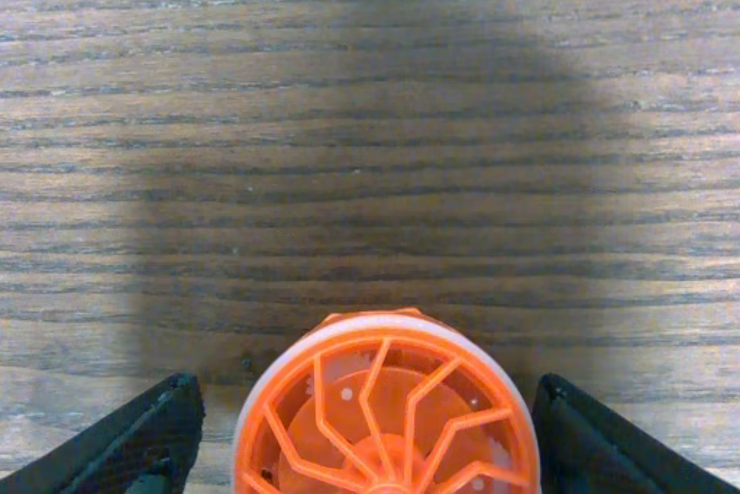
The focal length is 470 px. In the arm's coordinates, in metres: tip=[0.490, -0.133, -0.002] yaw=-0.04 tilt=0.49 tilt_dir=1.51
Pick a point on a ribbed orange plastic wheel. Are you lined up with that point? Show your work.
Ribbed orange plastic wheel: pixel (385, 412)
Going straight down, the gripper lands at: (354, 400)
Error right in the image: about 0.005 m
Error up in the image: about 0.004 m
Image right, in the arm's axes = (cos(yaw), sin(yaw)) = (cos(-0.04), sin(-0.04)) = (0.999, -0.040)
Image up, in the arm's axes = (-sin(yaw), cos(yaw)) = (0.040, 0.999)
Move = error right * image right + error up * image up = 0.005 * (0.999, -0.040) + 0.004 * (0.040, 0.999) = (0.005, 0.004) m
New position = tip + move = (0.490, -0.133) + (0.005, 0.004) = (0.495, -0.129) m
Length of the move = sqrt(0.005^2 + 0.004^2) = 0.006 m
Lined up (within 0.02 m)? 0.006 < 0.02, so yes
